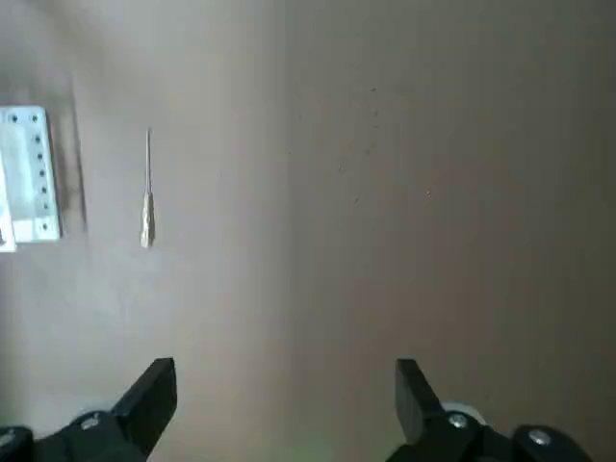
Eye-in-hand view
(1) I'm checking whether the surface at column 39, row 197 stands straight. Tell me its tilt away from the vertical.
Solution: Roughly 86°.
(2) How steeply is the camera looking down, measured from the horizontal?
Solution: Roughly 81°.
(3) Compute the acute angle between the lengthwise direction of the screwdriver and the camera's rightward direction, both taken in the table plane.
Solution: Roughly 86°.
